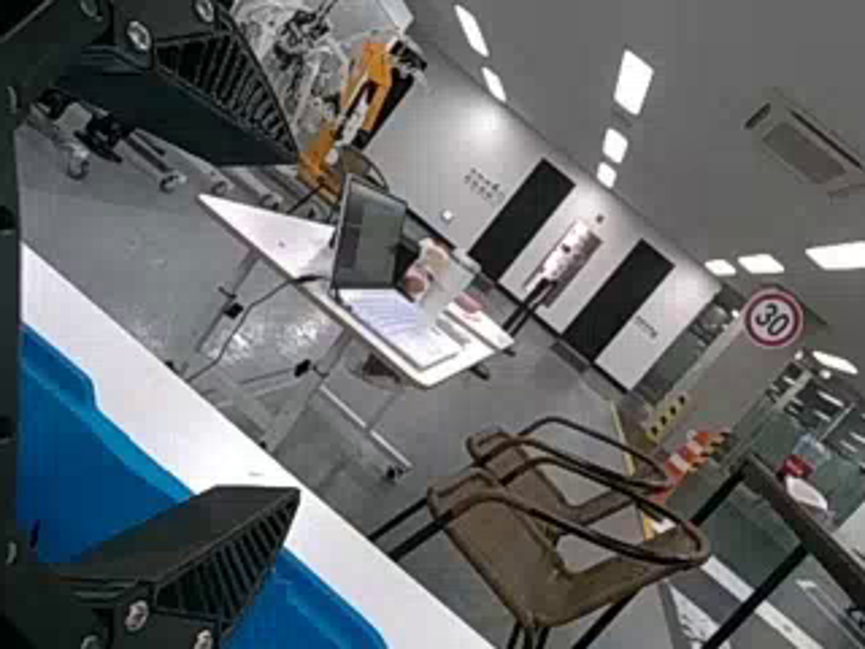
width across the round red-rimmed sign at (774, 315):
0.45 m.
the round red-rimmed sign at (774, 315) distance to camera:
4.66 m.
